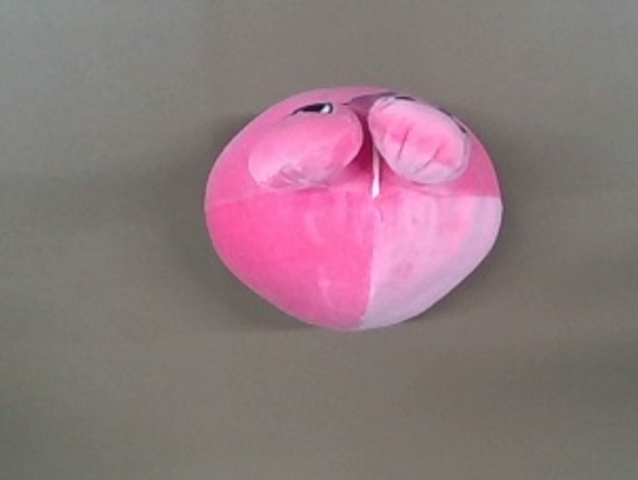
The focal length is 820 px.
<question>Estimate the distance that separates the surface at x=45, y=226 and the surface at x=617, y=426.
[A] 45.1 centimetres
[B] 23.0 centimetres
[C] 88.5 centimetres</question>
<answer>A</answer>
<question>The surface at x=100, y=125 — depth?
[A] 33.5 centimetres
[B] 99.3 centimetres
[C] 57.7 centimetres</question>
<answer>C</answer>
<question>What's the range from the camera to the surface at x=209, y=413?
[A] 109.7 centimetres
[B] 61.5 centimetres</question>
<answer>B</answer>
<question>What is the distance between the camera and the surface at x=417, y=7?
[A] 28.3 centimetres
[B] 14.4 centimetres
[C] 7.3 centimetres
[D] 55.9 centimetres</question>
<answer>D</answer>
